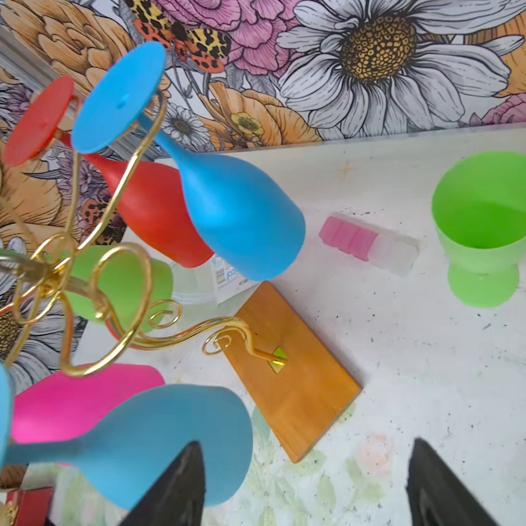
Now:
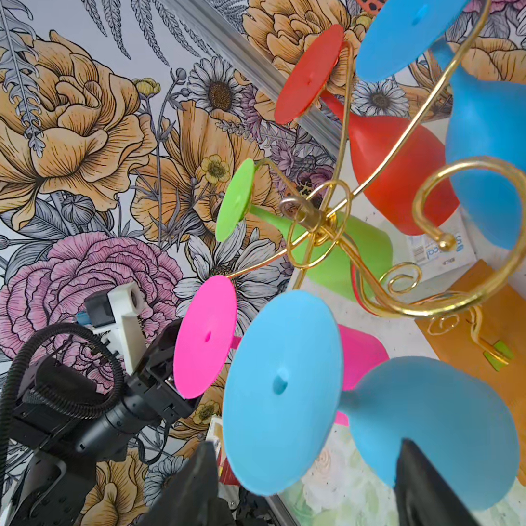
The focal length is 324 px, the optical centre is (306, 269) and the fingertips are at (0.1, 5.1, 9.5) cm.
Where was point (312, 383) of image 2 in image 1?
out of view
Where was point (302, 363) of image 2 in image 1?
out of view
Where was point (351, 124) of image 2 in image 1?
[106, 169]
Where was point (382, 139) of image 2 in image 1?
[142, 184]
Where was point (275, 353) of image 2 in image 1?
out of view
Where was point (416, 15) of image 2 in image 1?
[121, 100]
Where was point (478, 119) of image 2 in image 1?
[199, 186]
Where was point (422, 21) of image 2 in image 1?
[125, 106]
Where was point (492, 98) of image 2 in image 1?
[208, 170]
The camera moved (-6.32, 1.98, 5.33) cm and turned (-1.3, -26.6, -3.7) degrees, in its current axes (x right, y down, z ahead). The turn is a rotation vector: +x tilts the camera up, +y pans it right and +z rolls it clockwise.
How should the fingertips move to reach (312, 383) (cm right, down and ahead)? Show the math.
In image 1: out of view, so can't triangulate
Estimated depth ≈ 12.1 cm
Right of the camera ≈ 0.2 cm
Down from the camera ≈ 4.0 cm
Offset = (right, down, depth) − fingertips = (0.2, 4.0, 12.1) − (0.1, 5.1, 9.5) = (0.1, -1.1, 2.6) cm
Would closing now pinch that exact spot? no
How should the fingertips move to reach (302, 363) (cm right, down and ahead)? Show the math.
In image 1: out of view, so can't triangulate
Estimated depth ≈ 12.9 cm
Right of the camera ≈ -0.2 cm
Down from the camera ≈ 3.5 cm
Offset = (right, down, depth) − fingertips = (-0.2, 3.5, 12.9) − (0.1, 5.1, 9.5) = (-0.3, -1.6, 3.4) cm
Would closing now pinch that exact spot? no
